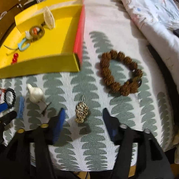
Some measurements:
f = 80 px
Between the point at (x=87, y=51) and the gold filigree hairpin at (x=81, y=112), the one more in the foreground is the gold filigree hairpin at (x=81, y=112).
The distance separating the gold filigree hairpin at (x=81, y=112) and the point at (x=62, y=44) is roughly 16.5 centimeters.
Along the camera's viewing axis, the point at (x=119, y=48) is 18.5 centimeters out.
The distance from the camera to the point at (x=133, y=127) is 14.1 centimeters.
The estimated distance from the point at (x=86, y=26) to the point at (x=87, y=51) is 10.7 centimeters.
Comparing how far the point at (x=53, y=155) and the point at (x=86, y=26) are from the camera, the farther is the point at (x=86, y=26).
